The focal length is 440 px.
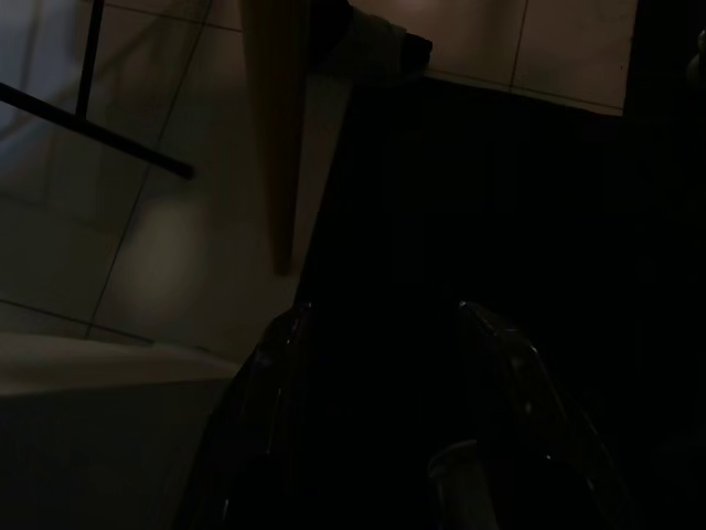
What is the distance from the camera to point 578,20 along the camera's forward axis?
34.54 inches

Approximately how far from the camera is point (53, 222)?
81.9 centimetres

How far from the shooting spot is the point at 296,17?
290mm

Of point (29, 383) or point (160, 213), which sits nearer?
point (29, 383)

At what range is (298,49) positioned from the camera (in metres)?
0.32

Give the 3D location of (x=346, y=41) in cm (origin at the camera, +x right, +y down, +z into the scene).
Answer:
(-1.9, -39.6, 78.1)

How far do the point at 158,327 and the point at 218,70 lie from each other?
20.03 inches

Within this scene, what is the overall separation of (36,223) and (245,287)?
429mm

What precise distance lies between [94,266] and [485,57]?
83.8 cm

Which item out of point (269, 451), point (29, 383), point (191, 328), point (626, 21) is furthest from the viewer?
point (626, 21)

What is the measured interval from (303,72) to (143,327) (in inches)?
23.43

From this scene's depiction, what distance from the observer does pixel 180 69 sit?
2.856 feet

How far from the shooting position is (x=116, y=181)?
82.8 cm

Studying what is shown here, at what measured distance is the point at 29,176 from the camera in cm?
84.2

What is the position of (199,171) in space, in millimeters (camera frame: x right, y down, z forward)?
(-296, -173, 822)

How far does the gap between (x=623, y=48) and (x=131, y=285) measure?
1033 mm

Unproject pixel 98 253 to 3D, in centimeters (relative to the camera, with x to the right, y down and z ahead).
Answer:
(-47.4, -2.0, 80.0)

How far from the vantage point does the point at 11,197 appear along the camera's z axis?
0.83 m

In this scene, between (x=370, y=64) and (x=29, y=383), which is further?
(x=370, y=64)

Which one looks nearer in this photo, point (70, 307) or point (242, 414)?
point (242, 414)

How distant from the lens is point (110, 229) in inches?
31.84

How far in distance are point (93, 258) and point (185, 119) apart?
312mm

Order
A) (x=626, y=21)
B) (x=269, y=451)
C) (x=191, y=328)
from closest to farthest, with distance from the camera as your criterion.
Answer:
(x=269, y=451)
(x=191, y=328)
(x=626, y=21)
